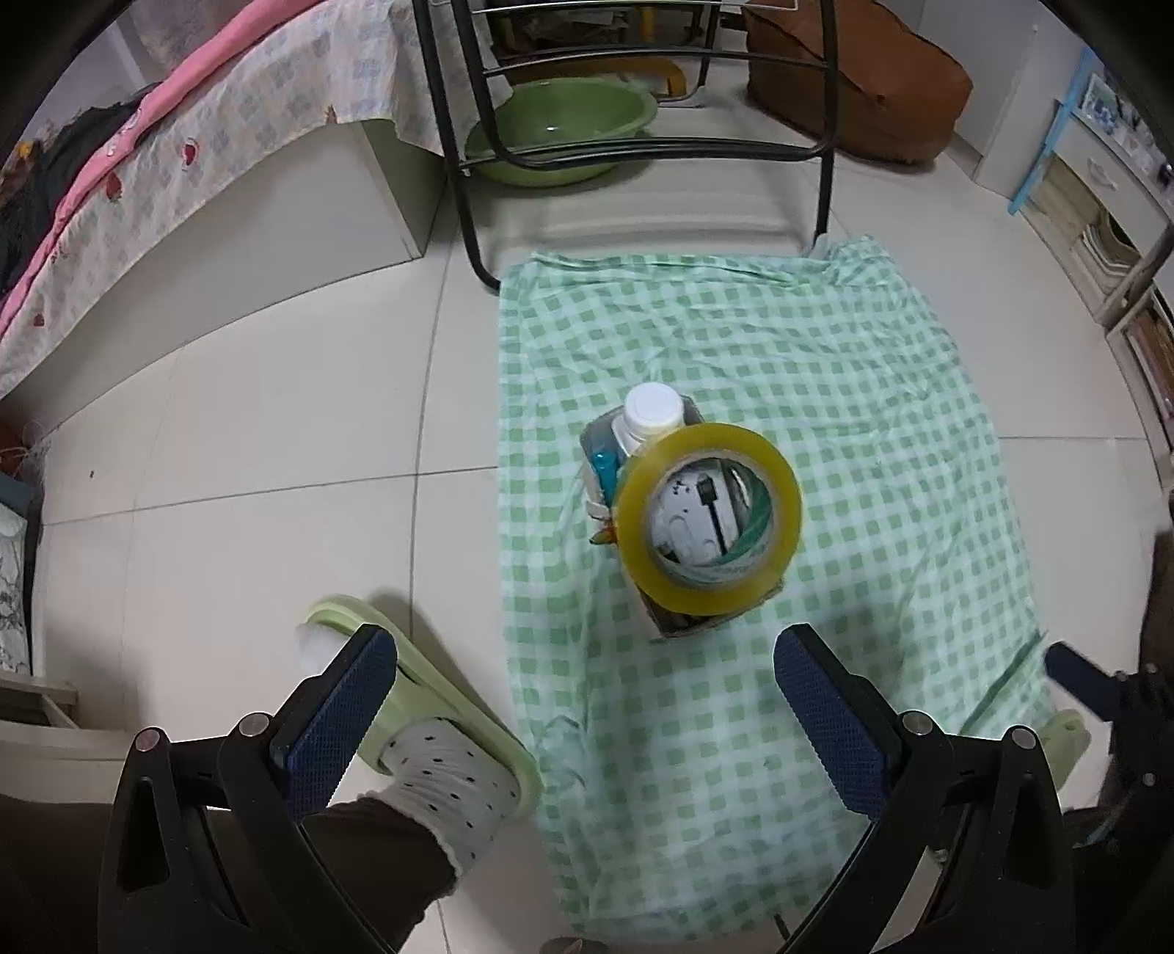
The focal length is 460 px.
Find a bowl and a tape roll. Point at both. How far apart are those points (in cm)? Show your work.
Bowl: at (569, 107), depth ≈ 64.7 cm
Tape roll: at (727, 588), depth ≈ 26.6 cm
Gap in the image plane ≈ 82.6 cm
Depth gap = 64.7 − 26.6 = 38.1 cm
Straight-line distance = √(gap in the image plane² + depth gap²) = √(82.6² + 38.1²) = 91.0 cm
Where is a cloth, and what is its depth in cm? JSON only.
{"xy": [690, 813], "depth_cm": 33.0}
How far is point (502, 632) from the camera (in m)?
0.406
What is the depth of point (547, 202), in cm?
60.6
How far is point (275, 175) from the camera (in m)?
0.375
